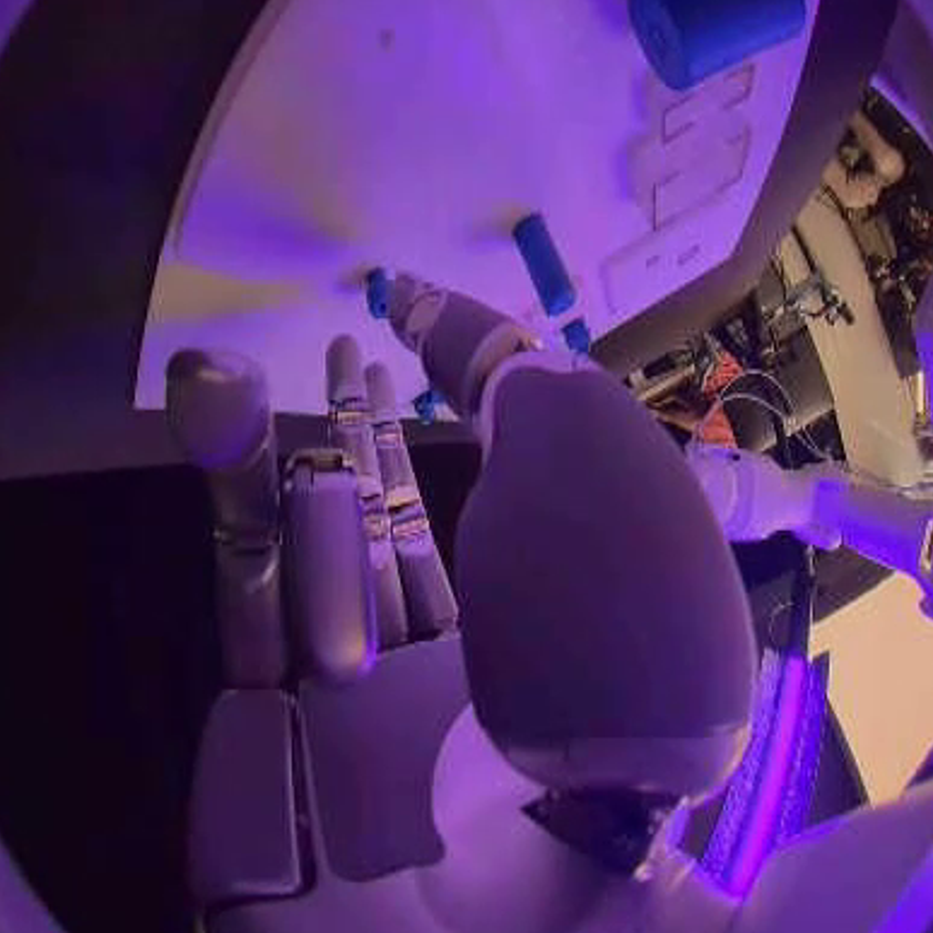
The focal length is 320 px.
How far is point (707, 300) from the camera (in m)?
0.398
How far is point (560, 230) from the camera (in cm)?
16.1
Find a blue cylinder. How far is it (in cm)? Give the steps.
Location: (550, 278)
Opposite edges: (524, 217), (564, 310)
Span in pixels = √((564 − 524)² + (310 − 217)²) = 101 px
Physical span ≈ 4.3 cm
Distance = focal length × physical span ÷ span in pixels = 320 × 4.3 ÷ 101 = 13.6 cm
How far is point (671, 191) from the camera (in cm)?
13.0
